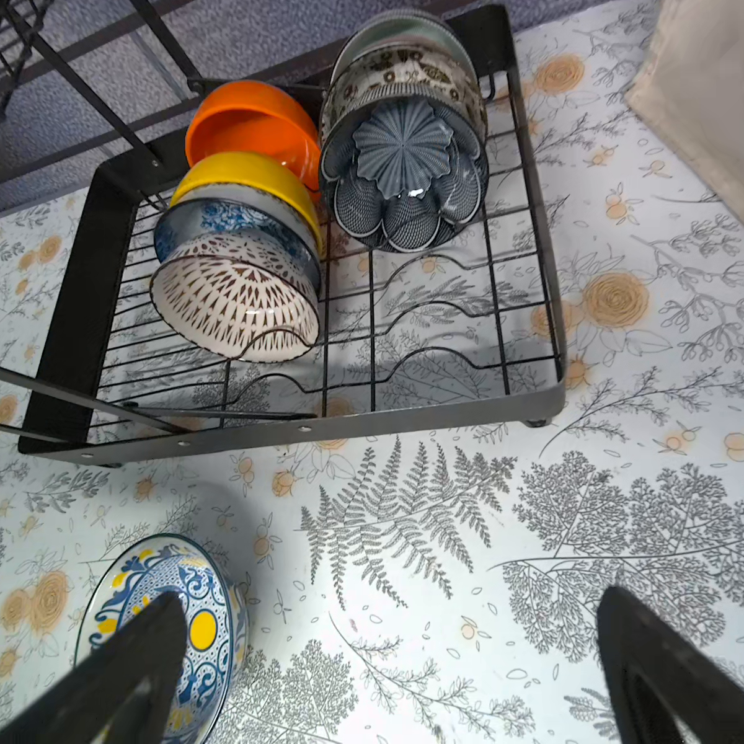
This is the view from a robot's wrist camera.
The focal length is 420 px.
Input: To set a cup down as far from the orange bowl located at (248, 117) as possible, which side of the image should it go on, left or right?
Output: right
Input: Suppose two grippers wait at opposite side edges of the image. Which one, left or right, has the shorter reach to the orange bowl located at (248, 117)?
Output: left
